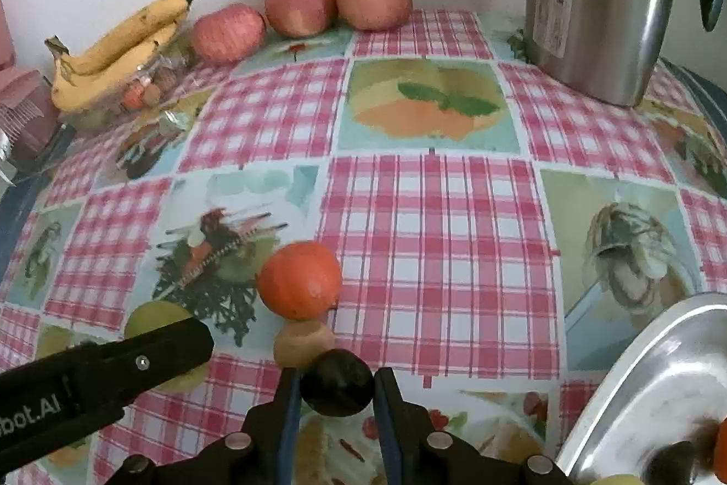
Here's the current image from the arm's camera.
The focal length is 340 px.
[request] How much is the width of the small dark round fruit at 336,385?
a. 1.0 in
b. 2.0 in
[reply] a
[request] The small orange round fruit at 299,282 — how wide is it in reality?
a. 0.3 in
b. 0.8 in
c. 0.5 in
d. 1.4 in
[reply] d
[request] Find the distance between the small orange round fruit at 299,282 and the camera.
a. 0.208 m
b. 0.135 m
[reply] b
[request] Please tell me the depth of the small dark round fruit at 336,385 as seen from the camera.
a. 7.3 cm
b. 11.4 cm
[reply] b
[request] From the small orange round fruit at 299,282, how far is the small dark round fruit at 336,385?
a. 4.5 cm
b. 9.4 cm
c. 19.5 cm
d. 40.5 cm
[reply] a
